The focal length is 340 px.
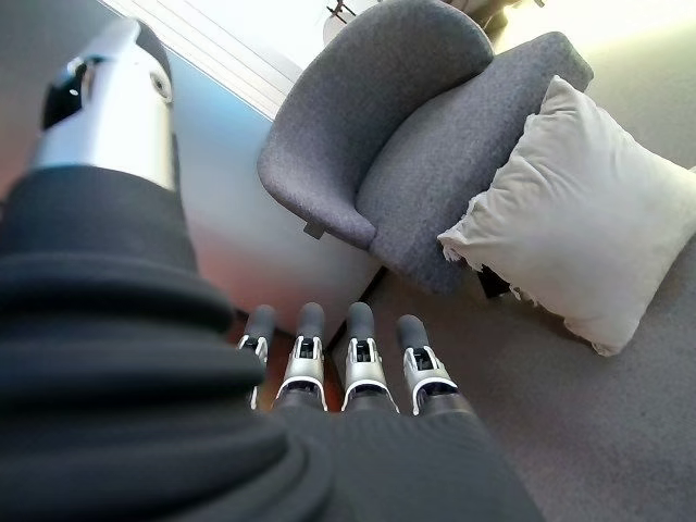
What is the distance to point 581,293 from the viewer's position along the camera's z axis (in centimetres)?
63.9

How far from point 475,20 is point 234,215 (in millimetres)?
1686

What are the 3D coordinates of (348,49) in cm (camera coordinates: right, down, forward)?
(8.2, -63.9, 114.7)

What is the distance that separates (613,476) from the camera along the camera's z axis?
0.578 meters

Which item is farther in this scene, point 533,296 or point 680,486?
point 533,296

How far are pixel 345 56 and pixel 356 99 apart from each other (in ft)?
0.457

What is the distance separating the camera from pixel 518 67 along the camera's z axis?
2.521ft

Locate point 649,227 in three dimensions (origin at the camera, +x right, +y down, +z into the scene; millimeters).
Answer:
(547, -22, 583)

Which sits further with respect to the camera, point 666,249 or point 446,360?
point 446,360

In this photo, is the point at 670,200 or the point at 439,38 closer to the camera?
the point at 670,200

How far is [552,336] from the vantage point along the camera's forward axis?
0.781 metres

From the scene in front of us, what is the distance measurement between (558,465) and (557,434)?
0.177ft

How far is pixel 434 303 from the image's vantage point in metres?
1.139

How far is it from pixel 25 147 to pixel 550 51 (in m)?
1.613

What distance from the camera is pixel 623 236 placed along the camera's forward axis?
1.934ft

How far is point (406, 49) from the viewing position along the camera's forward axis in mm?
1036

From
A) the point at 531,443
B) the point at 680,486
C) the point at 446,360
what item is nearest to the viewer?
the point at 680,486

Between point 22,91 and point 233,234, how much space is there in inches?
33.41

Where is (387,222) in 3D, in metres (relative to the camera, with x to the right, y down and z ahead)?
(0.166, -0.048, 0.879)

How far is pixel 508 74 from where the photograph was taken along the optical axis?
78.2cm

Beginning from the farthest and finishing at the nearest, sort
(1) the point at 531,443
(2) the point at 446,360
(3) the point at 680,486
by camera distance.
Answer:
(2) the point at 446,360
(1) the point at 531,443
(3) the point at 680,486

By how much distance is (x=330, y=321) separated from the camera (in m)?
1.574

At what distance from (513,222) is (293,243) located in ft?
3.143
